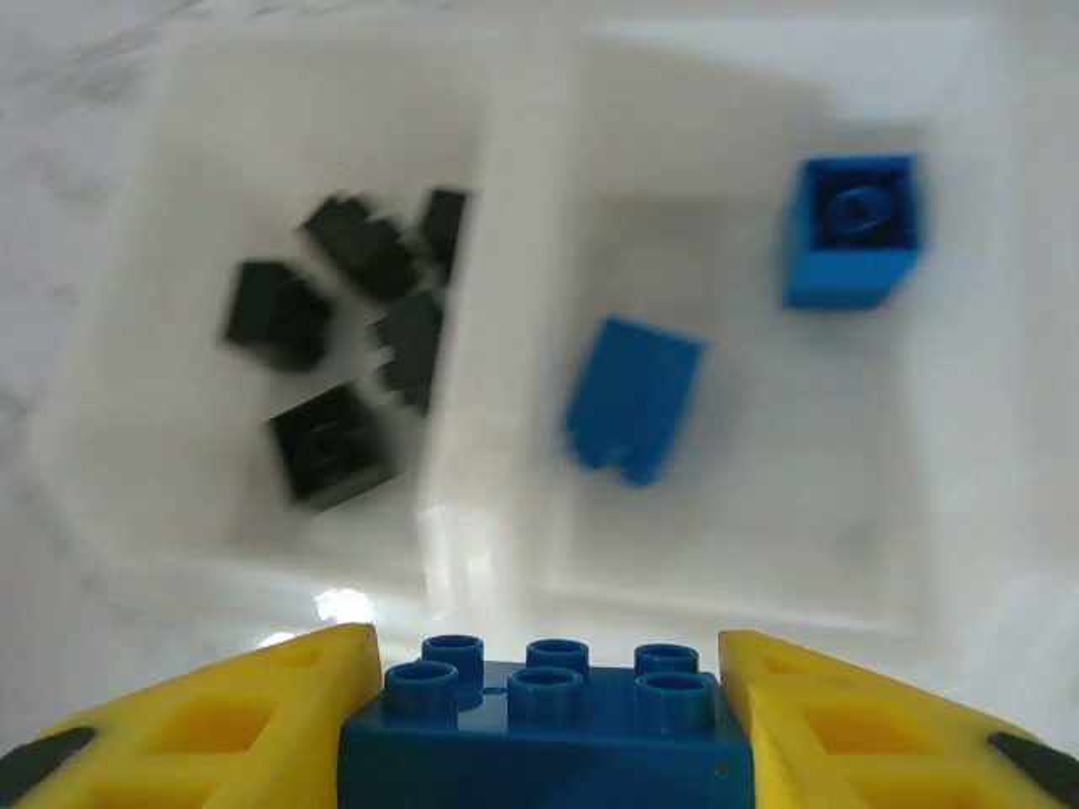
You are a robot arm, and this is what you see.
Operator: A curtain drawn sideways across the camera's view hides the blue lego located at (855, 235) sooner than the blue brick located at (631, 400). Was it drawn from the right or left?
(A) left
(B) right
Robot: B
Operator: Sorting the blue lego located at (855, 235) and the blue brick located at (631, 400) by pixel x in ascending order, which comes first, the blue lego located at (855, 235) or the blue brick located at (631, 400)?
(A) the blue brick
(B) the blue lego
Robot: A
Operator: After rotating the image 180 degrees, would the blue lego located at (855, 235) be shown higher than the blue brick located at (631, 400)?
(A) yes
(B) no
Robot: B
